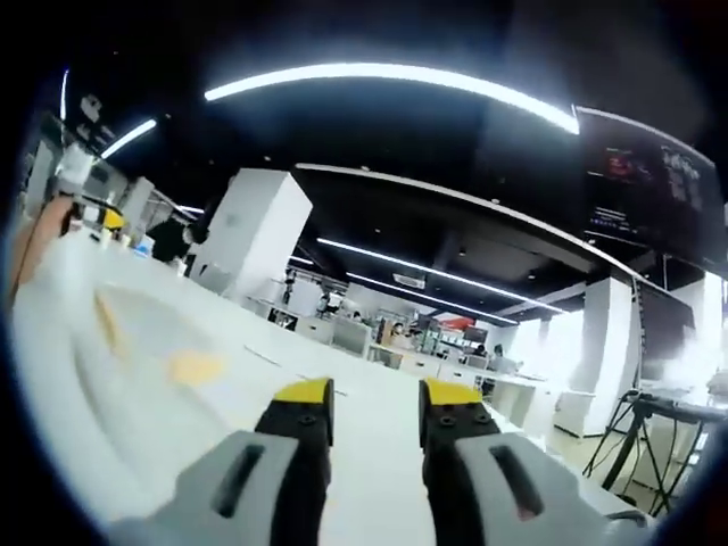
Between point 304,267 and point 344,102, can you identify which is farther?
point 304,267

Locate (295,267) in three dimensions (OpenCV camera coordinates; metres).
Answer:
(-1.880, -0.209, 5.280)

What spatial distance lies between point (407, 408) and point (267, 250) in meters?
3.31

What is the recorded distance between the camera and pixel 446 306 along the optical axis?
5.10 meters

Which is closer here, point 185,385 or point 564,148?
point 185,385

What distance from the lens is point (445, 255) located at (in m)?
4.54

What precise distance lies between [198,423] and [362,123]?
2826 mm

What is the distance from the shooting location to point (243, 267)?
2813 millimetres

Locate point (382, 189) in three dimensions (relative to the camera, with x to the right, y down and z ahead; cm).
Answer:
(8.0, -126.3, 330.1)

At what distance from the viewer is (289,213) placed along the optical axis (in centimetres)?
353.0

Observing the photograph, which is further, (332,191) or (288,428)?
(332,191)

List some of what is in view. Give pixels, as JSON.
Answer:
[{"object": "table", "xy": [375, 375]}, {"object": "tripod", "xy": [637, 427]}]

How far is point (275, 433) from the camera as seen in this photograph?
0.197ft

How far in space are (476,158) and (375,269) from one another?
327.0 cm

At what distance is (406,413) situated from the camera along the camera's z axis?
45.6 cm

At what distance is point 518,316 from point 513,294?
60.5 centimetres

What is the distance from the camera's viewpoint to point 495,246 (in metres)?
3.65

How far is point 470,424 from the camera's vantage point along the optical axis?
6.8 centimetres
